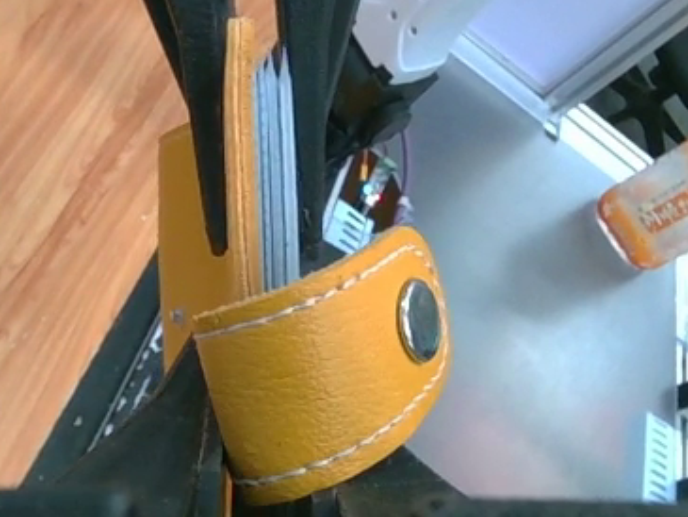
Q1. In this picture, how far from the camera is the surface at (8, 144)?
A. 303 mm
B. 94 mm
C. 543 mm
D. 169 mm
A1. C. 543 mm

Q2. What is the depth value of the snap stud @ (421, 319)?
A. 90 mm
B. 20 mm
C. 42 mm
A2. A. 90 mm

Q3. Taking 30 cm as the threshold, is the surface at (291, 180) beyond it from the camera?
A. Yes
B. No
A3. B. No

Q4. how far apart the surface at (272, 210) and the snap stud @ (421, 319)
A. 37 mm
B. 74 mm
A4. A. 37 mm

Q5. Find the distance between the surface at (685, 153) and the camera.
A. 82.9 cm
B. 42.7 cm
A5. A. 82.9 cm

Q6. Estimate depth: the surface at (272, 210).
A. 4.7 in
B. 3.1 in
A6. A. 4.7 in

